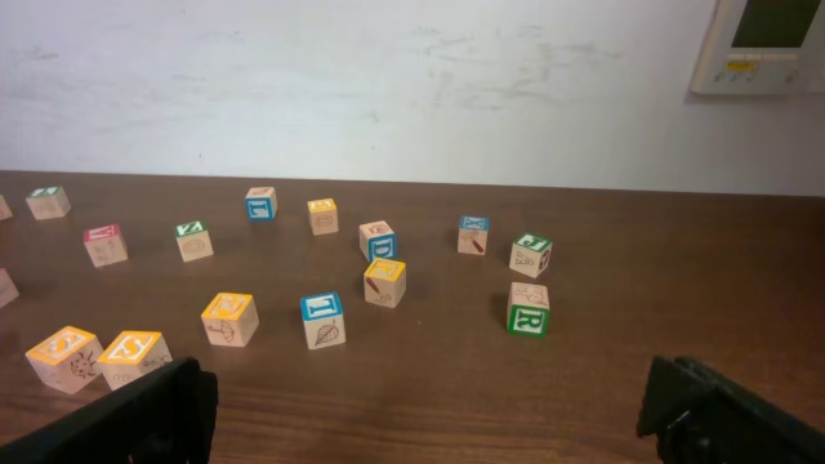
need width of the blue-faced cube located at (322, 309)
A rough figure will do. A grasp on the blue-faced cube located at (322, 309) requires a jaw opening of about 3 cm.
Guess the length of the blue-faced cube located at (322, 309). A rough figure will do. Measured along its longest side, the blue-faced cube located at (322, 309) is about 4 cm.
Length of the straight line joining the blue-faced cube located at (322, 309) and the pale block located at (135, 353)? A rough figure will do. The actual distance between the blue-faced cube located at (322, 309) and the pale block located at (135, 353) is close to 13 cm.
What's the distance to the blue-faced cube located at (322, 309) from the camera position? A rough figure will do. Measured from the camera, the blue-faced cube located at (322, 309) is 33 cm away.
